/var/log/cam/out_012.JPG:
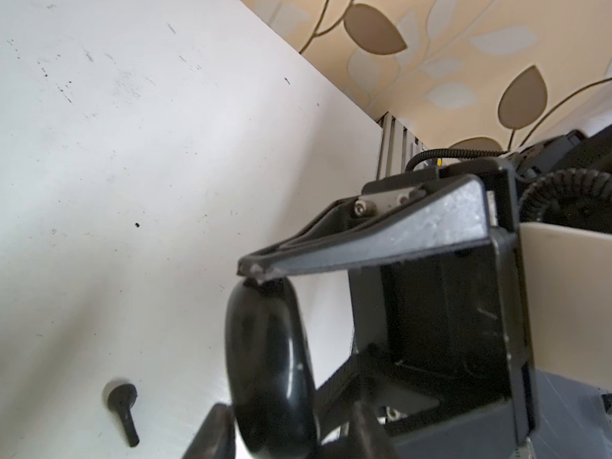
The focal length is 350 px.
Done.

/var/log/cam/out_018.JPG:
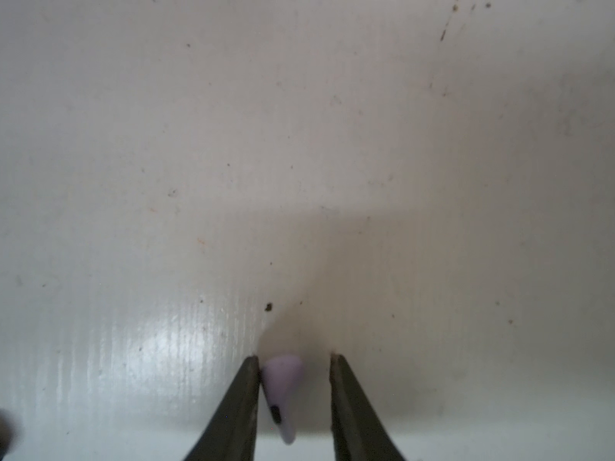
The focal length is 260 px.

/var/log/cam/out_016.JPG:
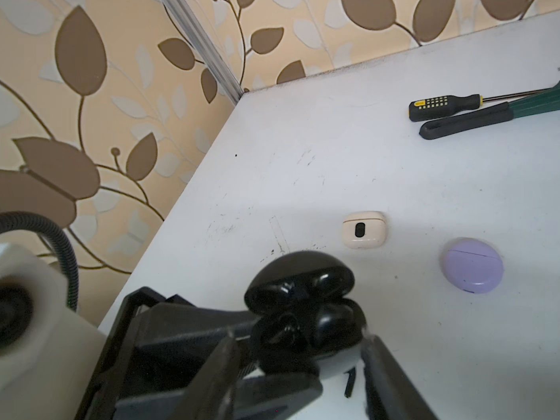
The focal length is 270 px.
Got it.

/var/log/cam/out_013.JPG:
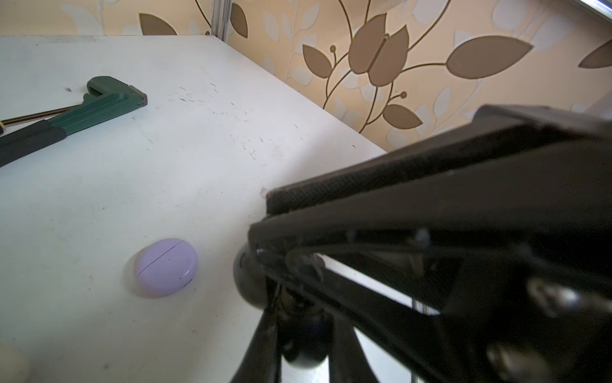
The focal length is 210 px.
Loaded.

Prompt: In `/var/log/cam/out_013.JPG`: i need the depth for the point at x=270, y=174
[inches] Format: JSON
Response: {"estimate_in": 14.1}

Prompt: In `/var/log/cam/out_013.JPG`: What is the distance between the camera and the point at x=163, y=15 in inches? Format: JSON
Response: {"estimate_in": 20.7}

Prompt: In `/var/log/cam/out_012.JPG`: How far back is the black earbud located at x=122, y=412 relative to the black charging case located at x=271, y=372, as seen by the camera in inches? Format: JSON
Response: {"estimate_in": 4.4}

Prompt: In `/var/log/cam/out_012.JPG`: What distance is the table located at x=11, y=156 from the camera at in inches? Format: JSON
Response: {"estimate_in": 9.1}

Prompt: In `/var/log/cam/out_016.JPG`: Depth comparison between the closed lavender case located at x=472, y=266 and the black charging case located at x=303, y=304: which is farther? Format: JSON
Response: {"estimate": "closed lavender case"}

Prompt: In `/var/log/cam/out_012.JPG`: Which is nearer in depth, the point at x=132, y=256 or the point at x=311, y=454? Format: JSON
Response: {"estimate": "point at x=311, y=454"}

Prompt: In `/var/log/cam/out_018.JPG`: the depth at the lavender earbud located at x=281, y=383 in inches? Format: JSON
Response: {"estimate_in": 3.9}

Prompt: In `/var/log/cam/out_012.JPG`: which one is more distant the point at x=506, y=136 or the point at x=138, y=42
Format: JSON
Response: {"estimate": "point at x=506, y=136"}

